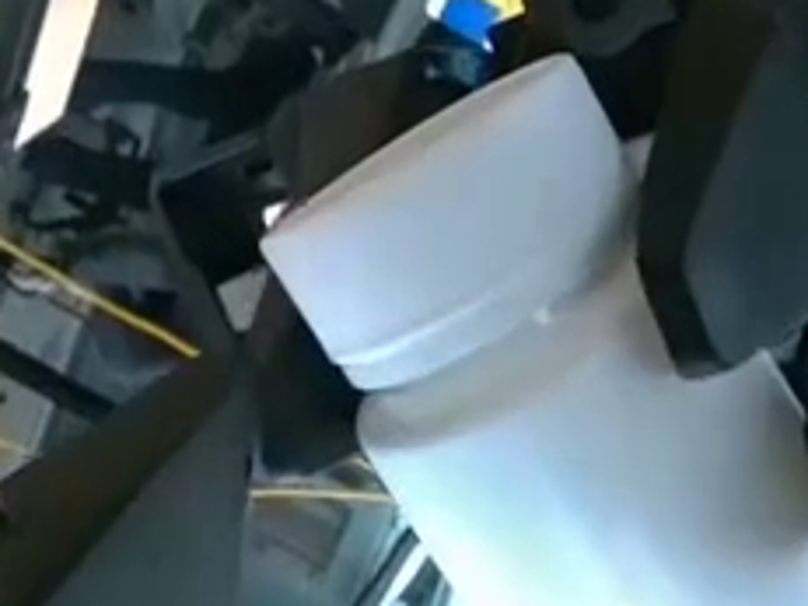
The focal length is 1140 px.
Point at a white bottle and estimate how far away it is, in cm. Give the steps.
Position in the image: (603, 485)
Edges: (450, 578), (774, 370)
Size in pixels = √((774 − 450)² + (578 − 370)²) = 385 px
Actual size ≈ 3.6 cm
Distance = focal length × actual size / size in pixels = 1140 × 3.6 / 385 = 10.7 cm
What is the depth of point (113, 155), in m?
2.977
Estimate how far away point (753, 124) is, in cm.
10.8
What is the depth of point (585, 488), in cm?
10.0
